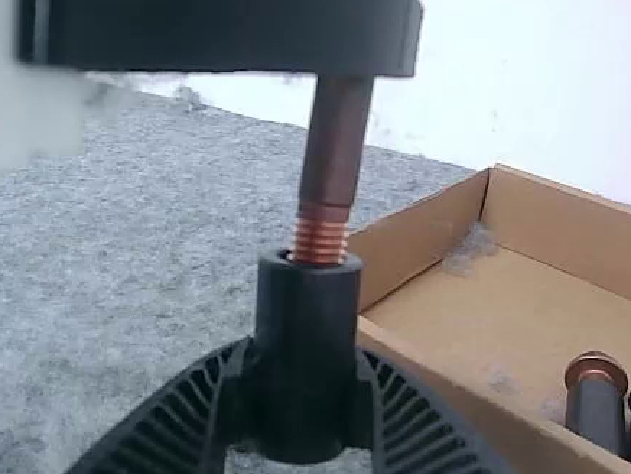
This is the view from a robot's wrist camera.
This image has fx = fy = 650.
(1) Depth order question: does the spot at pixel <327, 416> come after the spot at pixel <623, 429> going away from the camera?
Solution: no
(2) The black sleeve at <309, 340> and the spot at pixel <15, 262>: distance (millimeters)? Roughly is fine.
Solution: 234 mm
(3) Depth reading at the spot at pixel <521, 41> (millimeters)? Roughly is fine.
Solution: 416 mm
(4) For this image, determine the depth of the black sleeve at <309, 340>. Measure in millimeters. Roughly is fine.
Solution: 111 mm
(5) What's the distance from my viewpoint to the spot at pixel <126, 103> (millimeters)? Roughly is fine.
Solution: 525 mm
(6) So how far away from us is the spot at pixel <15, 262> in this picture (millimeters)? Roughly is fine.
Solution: 302 mm
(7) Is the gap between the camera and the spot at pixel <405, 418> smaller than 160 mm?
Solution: yes
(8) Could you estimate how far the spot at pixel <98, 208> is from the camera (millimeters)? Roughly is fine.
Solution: 358 mm
